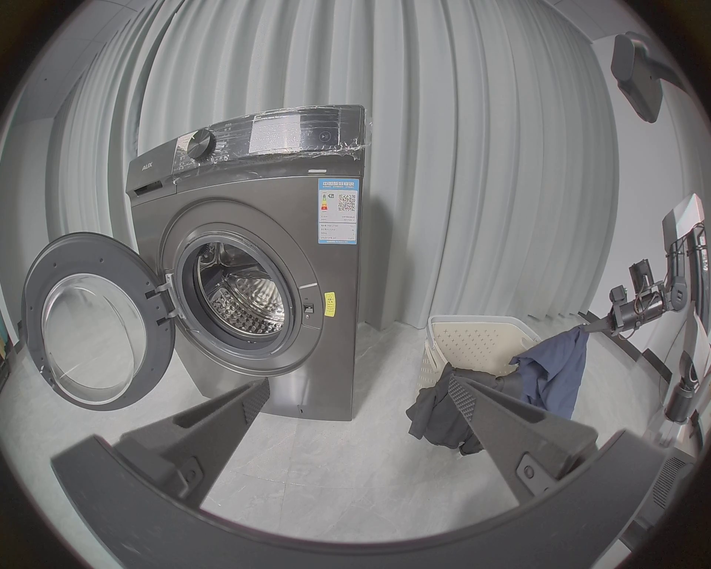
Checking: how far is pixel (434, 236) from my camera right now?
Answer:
Maybe 35.0 in.
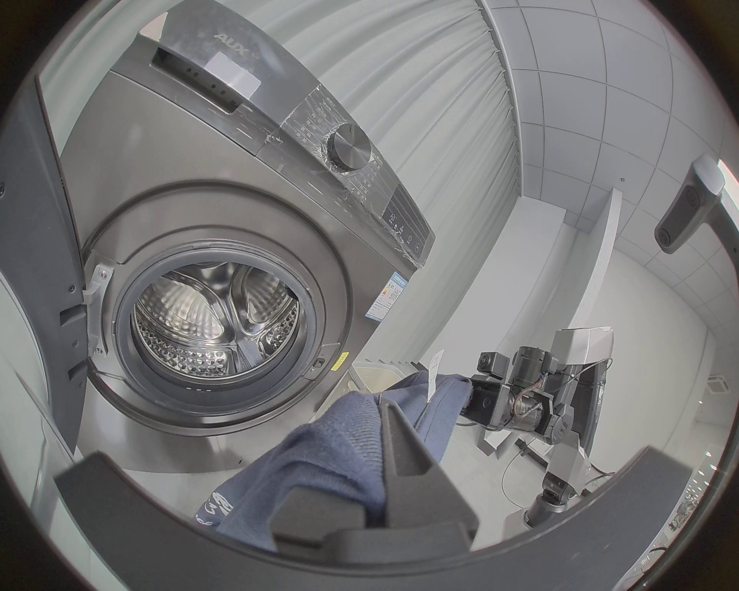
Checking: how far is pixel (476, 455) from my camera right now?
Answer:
Maybe 47.8 in.
